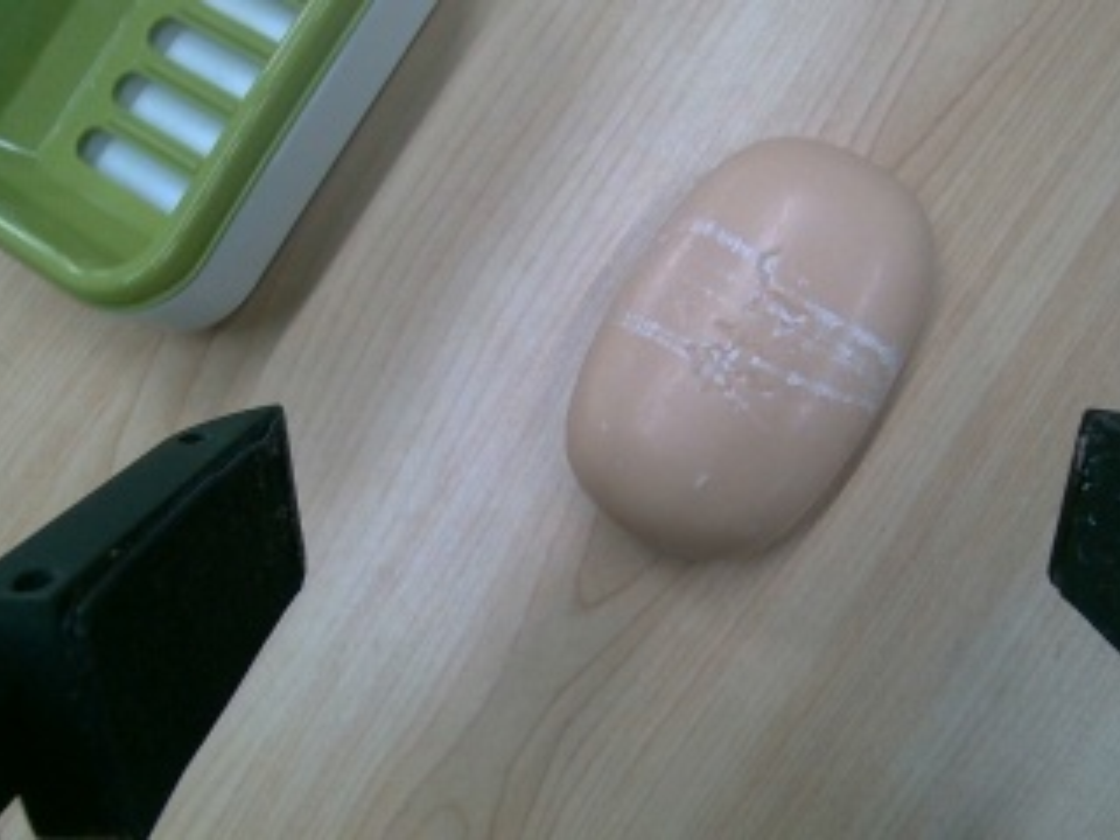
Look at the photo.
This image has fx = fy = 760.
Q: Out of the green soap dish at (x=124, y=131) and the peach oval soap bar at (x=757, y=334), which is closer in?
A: The peach oval soap bar.
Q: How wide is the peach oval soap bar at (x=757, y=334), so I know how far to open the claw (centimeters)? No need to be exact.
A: 6 cm.
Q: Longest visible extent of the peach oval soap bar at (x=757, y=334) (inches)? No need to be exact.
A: 4 in.
